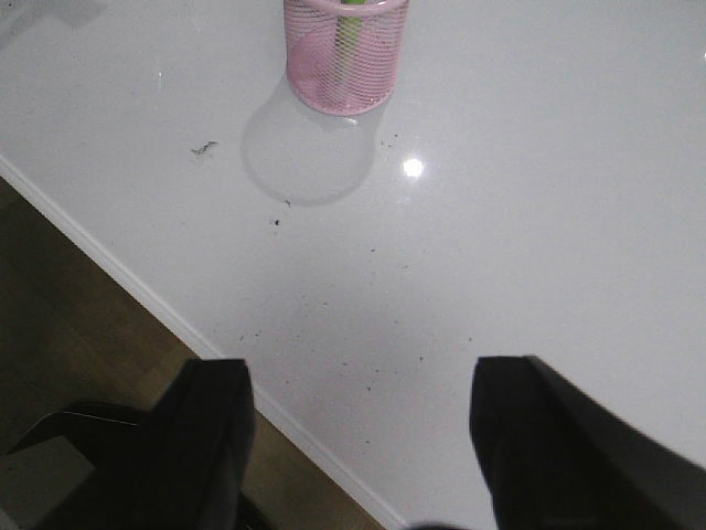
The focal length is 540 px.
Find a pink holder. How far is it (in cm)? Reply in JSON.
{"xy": [342, 44], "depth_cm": 32.6}
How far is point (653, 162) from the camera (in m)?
0.394
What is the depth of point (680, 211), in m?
0.380
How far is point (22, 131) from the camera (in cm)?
36.9
